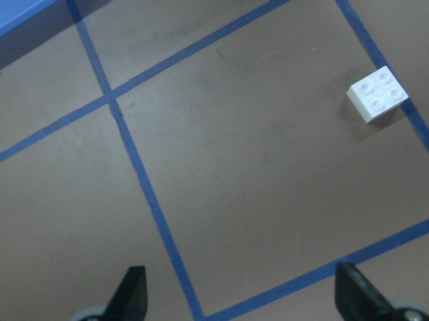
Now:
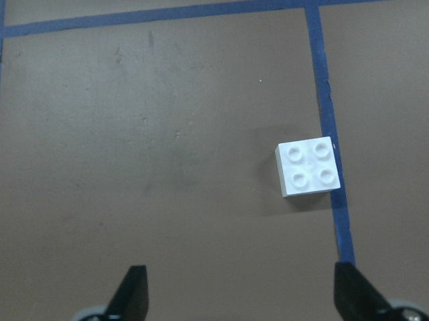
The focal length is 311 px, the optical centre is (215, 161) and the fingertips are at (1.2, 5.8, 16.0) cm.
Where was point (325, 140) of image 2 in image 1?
[383, 69]
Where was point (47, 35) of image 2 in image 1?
[146, 82]
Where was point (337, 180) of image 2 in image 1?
[404, 92]
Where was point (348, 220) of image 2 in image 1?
[422, 119]
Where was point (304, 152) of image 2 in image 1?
[372, 83]
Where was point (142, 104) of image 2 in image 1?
[235, 102]
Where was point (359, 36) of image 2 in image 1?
out of view
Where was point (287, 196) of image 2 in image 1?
[371, 120]
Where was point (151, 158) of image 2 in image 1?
[259, 136]
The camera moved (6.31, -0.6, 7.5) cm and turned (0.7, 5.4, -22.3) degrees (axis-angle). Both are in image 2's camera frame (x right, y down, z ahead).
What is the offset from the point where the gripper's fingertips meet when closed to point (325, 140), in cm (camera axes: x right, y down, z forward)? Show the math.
Same point in image 1: (383, 69)
Lens distortion: small
Without the rotation = (383, 69) rotated by (-0.7, -5.4, 22.3) degrees = (367, 139)
Disparity in x = 367 - 325 = 42 px
Pixels from centre = 367 - 215 = 152 px
Depth = (focal length * move right - pixels from centre * move ahead) / disparity = (311 * 6.31 - 152 * 7.5) / 42 = (1962.41 - 1140) / 42 = 822.41 / 42 = 19.6 cm
Right of the camera = (x - centre x) * depth / focal length = (325 - 215) * 19.6 / 311 = 6.9 cm
Down from the camera = (y - centre y) * depth / focal length = (140 - 161) * 19.6 / 311 = -1.3 cm
Offset = (right, down, depth) - fingertips = (6.9, -1.3, 19.6) - (1.2, 5.8, 16.0) = (5.7, -7.1, 3.6) cm
Between the fingers? no
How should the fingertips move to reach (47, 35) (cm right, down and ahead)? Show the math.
Same point in image 1: (146, 82)
Lens distortion: small
Without the rotation = (146, 82) rotated by (-0.7, -5.4, 22.3) degrees = (151, 58)
Disparity in x = 151 - 47 = 104 px
Pixels from centre = 151 - 215 = -64 px
Depth = (focal length * move right - pixels from centre * move ahead) / disparity = (311 * 6.31 - (-64) * 7.5) / 104 = (1962.41 - (-480)) / 104 = 2442.41 / 104 = 23.5 cm
Right of the camera = (x - centre x) * depth / focal length = (47 - 215) * 23.5 / 311 = -12.7 cm
Down from the camera = (y - centre y) * depth / focal length = (35 - 161) * 23.5 / 311 = -9.5 cm
Offset = (right, down, depth) - fingertips = (-12.7, -9.5, 23.5) - (1.2, 5.8, 16.0) = (-13.9, -15.3, 7.5) cm
Between the fingers? no
